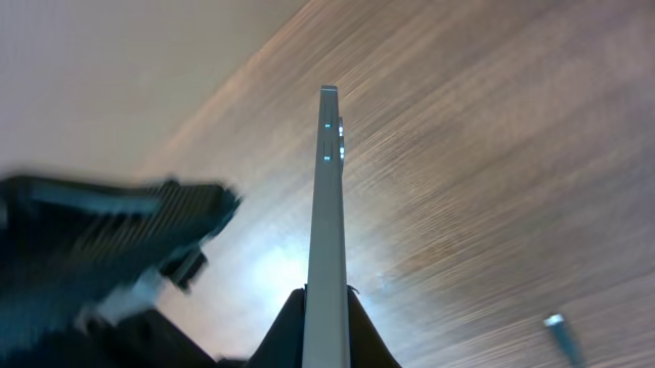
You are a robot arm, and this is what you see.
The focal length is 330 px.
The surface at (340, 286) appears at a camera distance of 3.0 inches.
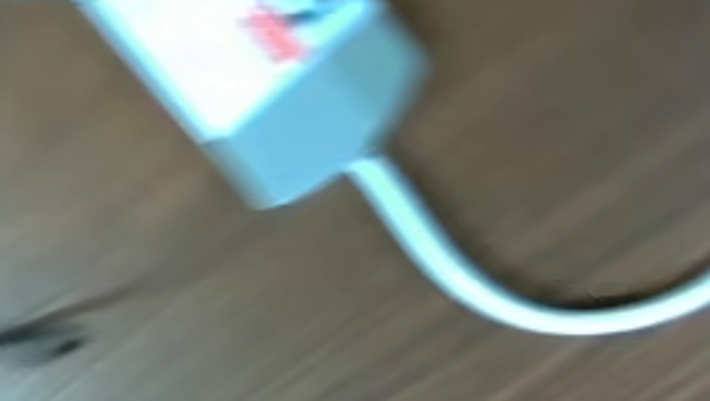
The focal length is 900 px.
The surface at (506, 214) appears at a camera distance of 12.2 inches.
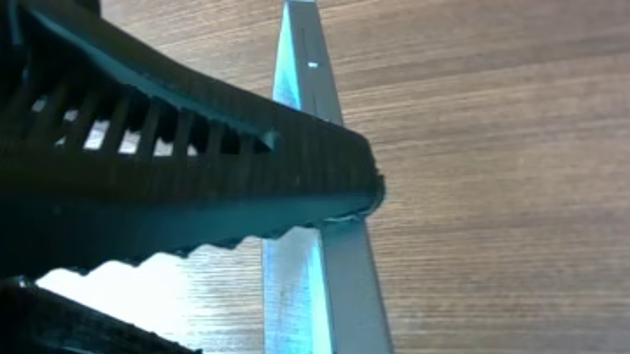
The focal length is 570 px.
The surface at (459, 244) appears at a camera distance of 13.9 inches.
